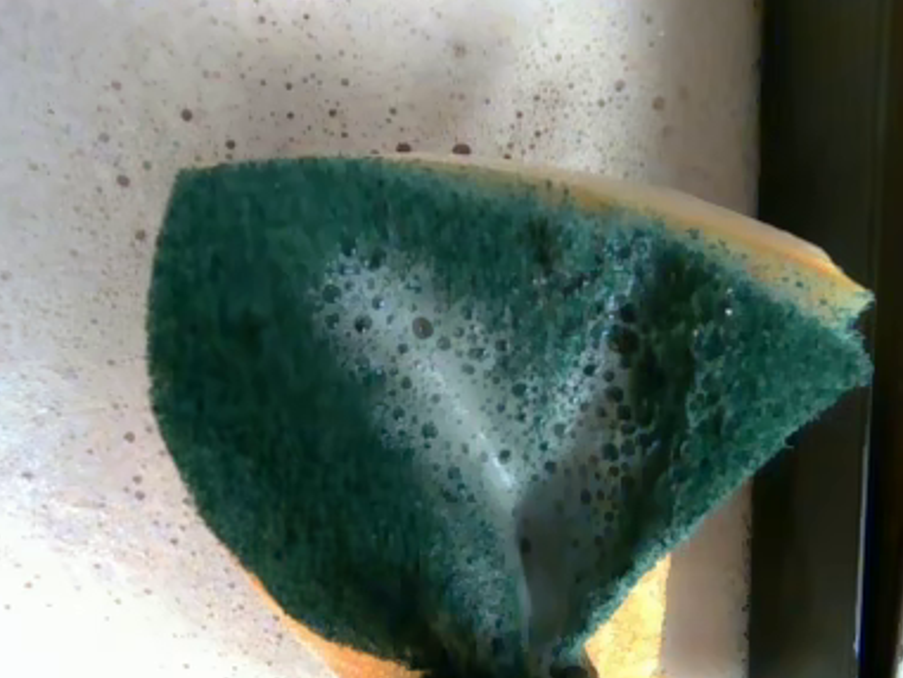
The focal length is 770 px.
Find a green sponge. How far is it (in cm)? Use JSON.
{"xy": [494, 420], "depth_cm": 8.2}
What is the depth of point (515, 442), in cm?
8.2
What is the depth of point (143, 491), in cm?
13.8
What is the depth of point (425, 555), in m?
0.083
